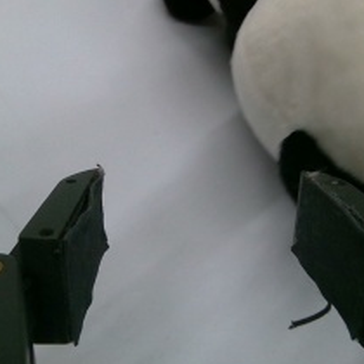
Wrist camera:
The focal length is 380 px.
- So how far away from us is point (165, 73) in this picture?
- 0.225 m
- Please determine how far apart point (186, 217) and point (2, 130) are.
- 0.099 m
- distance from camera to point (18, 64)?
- 0.205 m
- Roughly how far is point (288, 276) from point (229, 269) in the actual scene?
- 0.028 m
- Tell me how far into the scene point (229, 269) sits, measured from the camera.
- 0.169 m
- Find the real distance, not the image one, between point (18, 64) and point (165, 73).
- 0.084 m
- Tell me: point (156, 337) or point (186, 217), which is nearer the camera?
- point (156, 337)
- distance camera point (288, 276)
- 0.173 m
